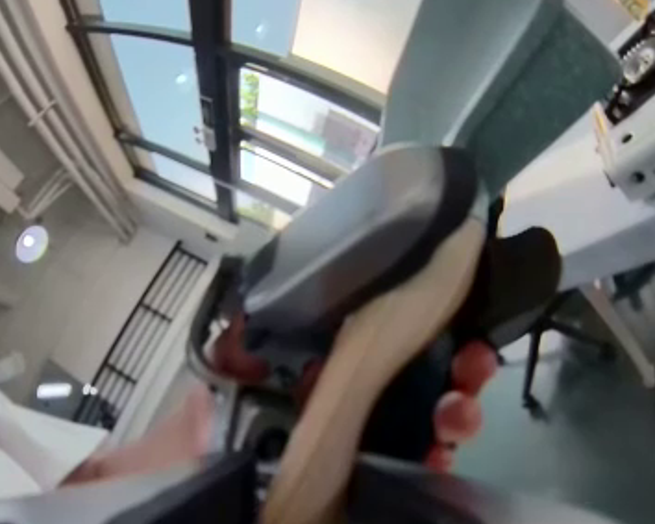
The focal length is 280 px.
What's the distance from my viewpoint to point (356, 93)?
about 77.1 in
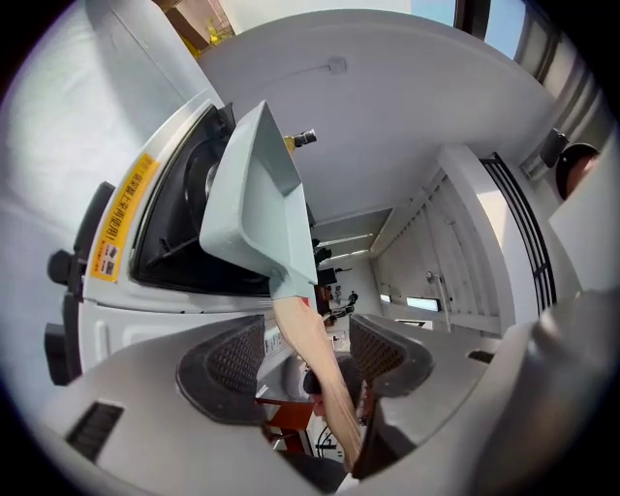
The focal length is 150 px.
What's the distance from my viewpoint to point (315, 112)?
about 33.4 in
